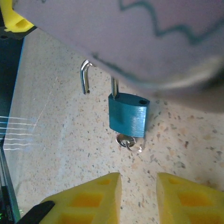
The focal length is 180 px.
- What's the lateral misalignment of the key at (x=126, y=140) relative to the jaws? In inches, please. Return JSON. Positive means right.
- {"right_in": -0.3}
- How far away along the pointing direction is the key at (x=126, y=140) from the gripper fingertips? In inches, please. Return JSON.
- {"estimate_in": 1.6}
